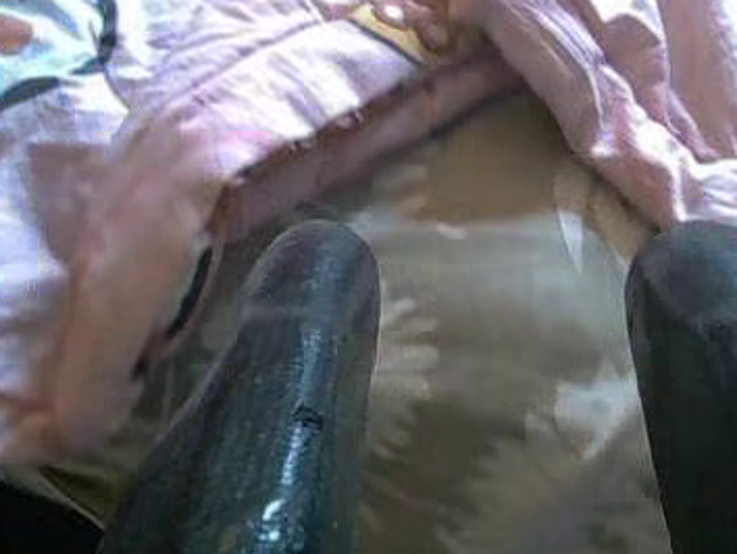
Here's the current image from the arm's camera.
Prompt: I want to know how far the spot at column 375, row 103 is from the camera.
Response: 341 mm.

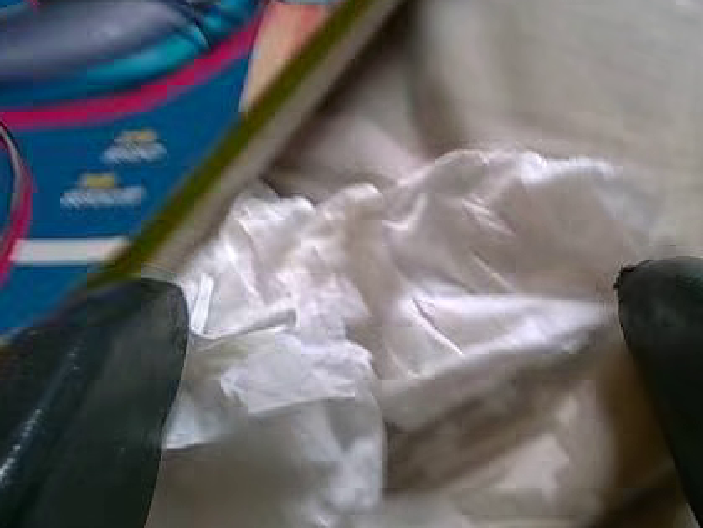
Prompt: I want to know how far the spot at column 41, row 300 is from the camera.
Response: 98 mm.

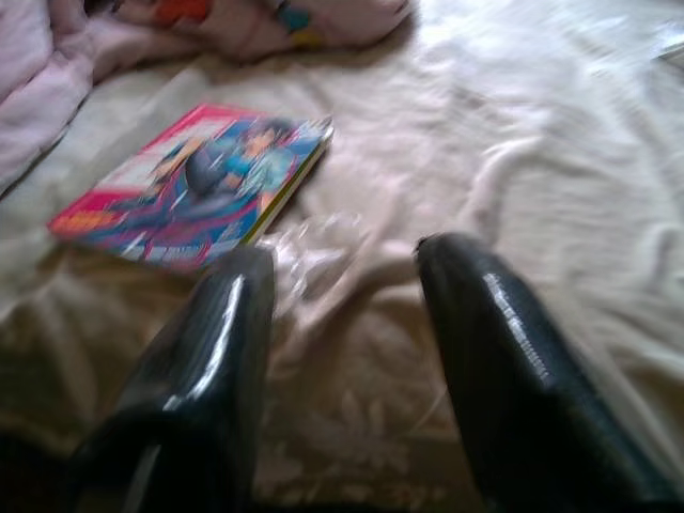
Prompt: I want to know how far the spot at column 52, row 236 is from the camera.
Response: 294 mm.

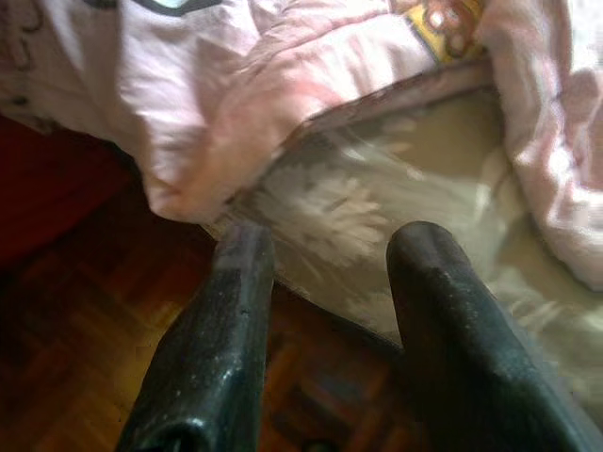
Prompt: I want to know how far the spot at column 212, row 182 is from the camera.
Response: 256 mm.

